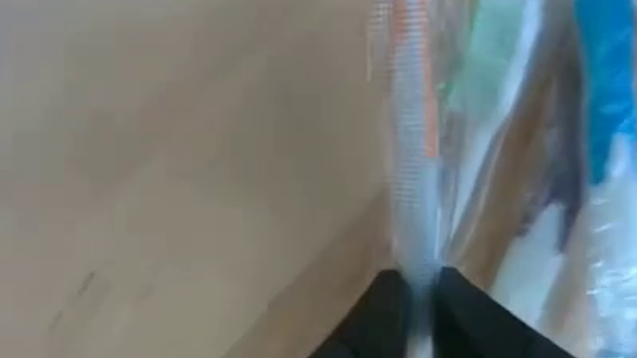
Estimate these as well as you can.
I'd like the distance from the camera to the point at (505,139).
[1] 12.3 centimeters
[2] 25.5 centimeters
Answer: 1
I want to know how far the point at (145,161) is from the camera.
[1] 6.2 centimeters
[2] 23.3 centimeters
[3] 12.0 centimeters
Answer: 3
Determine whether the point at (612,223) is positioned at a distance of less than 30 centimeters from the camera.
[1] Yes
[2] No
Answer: 1
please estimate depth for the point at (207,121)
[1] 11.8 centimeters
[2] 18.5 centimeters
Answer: 1
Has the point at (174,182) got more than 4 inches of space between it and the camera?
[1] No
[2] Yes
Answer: 2
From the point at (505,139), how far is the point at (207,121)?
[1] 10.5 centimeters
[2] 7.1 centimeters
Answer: 2
